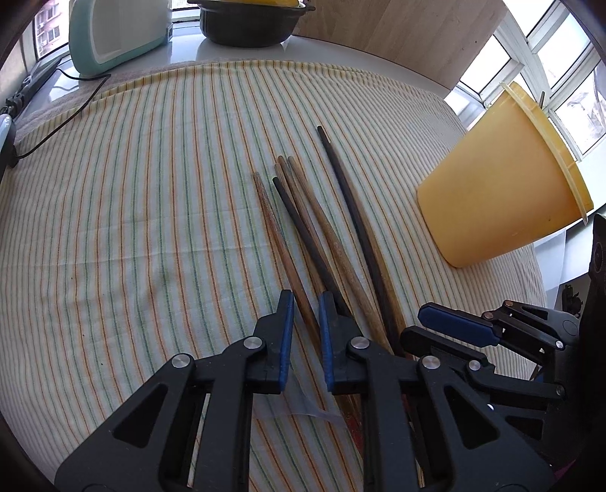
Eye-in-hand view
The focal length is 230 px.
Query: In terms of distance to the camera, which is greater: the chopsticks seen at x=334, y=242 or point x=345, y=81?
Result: The farther one is point x=345, y=81.
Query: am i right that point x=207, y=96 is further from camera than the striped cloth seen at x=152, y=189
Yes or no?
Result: yes
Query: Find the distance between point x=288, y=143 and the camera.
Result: Somewhere near 175 mm.
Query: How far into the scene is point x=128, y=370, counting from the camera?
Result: 84 mm from the camera.
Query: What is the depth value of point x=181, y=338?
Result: I'd estimate 102 mm.
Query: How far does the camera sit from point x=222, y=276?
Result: Somewhere near 123 mm.
